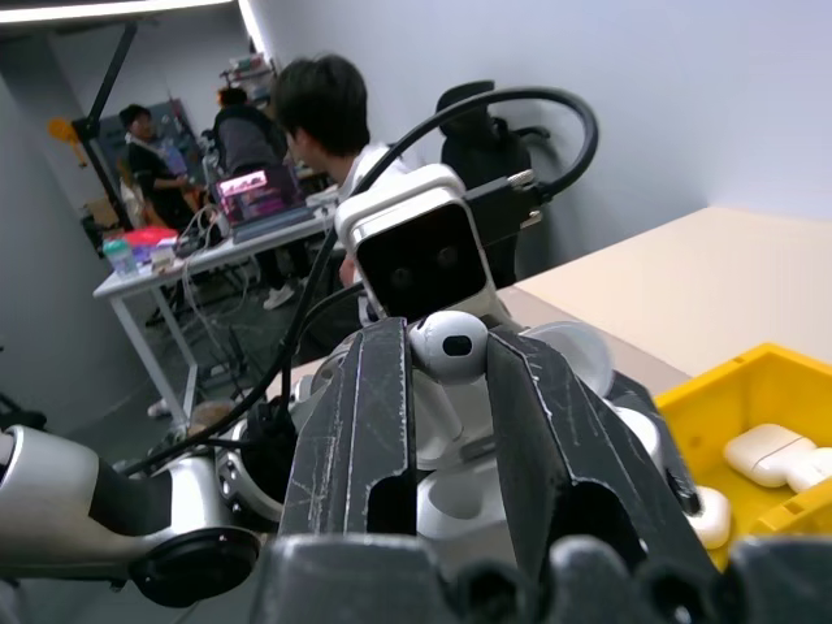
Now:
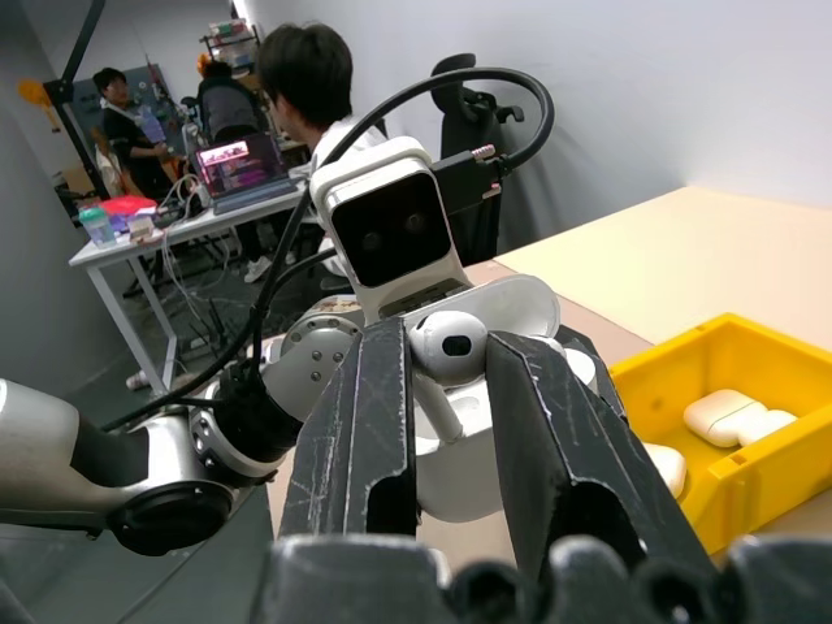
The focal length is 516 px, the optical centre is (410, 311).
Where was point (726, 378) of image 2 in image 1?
[768, 413]
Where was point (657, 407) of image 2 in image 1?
[695, 444]
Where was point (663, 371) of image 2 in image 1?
[701, 406]
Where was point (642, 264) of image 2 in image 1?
[669, 289]
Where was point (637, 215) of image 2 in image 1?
[660, 237]
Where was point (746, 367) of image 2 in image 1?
[790, 400]
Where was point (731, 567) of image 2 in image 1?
on the gripper
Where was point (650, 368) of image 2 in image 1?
[687, 403]
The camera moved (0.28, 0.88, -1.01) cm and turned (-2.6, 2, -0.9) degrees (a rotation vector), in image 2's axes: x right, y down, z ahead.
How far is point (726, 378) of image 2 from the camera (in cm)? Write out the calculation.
In image 1: (768, 413)
Lens distortion: small
With the camera's turn undone = (768, 413) rotated by (2.6, -2, 0.9) degrees = (738, 392)
Parallax in y = 392 - 378 = 14 px
Pixels from centre = 392 - 311 = 81 px
Depth = (focal length * move down - pixels from centre * move ahead) / parallax = (516 * 0.88 - 81 * (-1.01)) / 14 = (454.08 - (-81.81)) / 14 = 535.89 / 14 = 38.3 cm
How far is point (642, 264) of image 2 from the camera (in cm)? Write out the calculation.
In image 1: (669, 289)
Lens distortion: small
With the camera's turn undone = (669, 289) rotated by (2.6, -2, 0.9) degrees = (648, 270)
Parallax in x = 648 - 642 = 6 px, too small to triangulate
Depth by eye: about 66.2 cm
